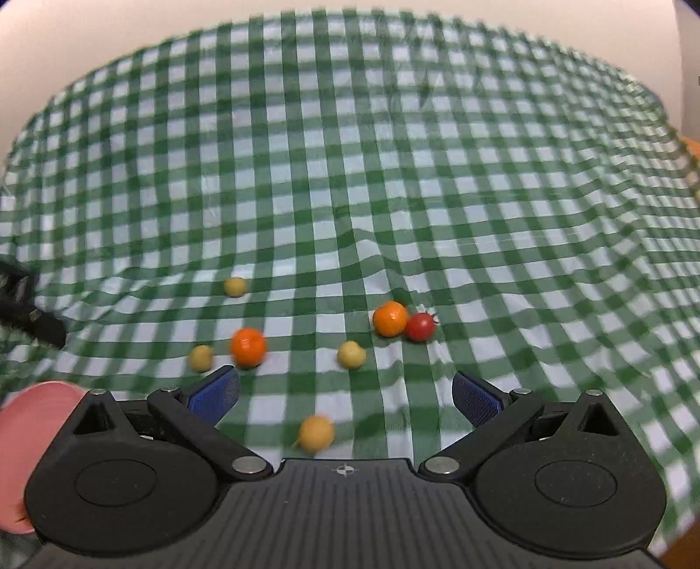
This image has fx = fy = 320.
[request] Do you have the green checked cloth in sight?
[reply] yep
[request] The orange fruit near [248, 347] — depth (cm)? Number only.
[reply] 31.1
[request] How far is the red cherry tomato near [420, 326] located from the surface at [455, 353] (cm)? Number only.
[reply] 4.6
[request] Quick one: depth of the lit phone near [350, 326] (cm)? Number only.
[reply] no lit phone in this image
